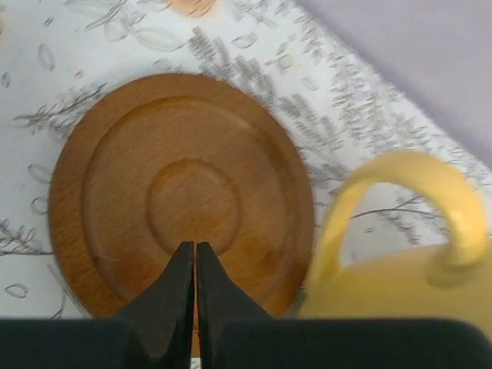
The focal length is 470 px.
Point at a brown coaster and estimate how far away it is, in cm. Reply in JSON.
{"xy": [179, 166], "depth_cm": 18.5}
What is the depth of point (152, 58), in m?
0.20
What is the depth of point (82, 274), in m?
0.16
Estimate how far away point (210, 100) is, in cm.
19.4
